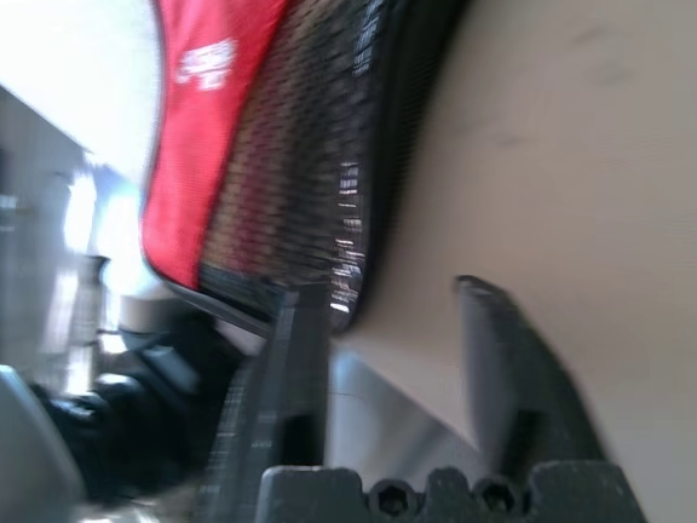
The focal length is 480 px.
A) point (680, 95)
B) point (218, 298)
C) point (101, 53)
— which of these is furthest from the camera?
point (101, 53)

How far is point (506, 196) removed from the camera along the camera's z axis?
14.4 centimetres

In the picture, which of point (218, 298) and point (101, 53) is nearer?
point (218, 298)

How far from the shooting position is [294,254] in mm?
164

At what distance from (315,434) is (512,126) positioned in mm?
108

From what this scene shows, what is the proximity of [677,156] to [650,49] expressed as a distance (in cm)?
2.9

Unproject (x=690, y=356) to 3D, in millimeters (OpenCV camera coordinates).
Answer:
(86, 24, 117)

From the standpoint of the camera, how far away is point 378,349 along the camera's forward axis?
171 millimetres

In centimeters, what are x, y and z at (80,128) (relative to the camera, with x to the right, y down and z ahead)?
(-16.0, -7.9, 28.6)

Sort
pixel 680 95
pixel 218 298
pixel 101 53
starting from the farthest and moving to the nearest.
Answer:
1. pixel 101 53
2. pixel 218 298
3. pixel 680 95

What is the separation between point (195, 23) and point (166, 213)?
0.246 feet

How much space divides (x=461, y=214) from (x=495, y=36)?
55mm

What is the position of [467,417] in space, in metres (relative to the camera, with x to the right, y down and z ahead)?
(0.038, 0.049, 0.151)

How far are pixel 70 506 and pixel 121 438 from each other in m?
0.04

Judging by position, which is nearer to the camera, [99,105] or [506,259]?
[506,259]

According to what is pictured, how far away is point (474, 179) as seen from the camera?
0.490 feet

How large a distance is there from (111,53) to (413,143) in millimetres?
201

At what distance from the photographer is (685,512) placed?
11.8 centimetres

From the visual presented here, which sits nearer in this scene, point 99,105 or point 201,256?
point 201,256

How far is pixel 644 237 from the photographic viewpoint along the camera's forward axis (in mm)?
123

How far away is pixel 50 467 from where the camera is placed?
0.768ft

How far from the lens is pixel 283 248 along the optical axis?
0.545ft

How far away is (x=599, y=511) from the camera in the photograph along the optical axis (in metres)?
0.06
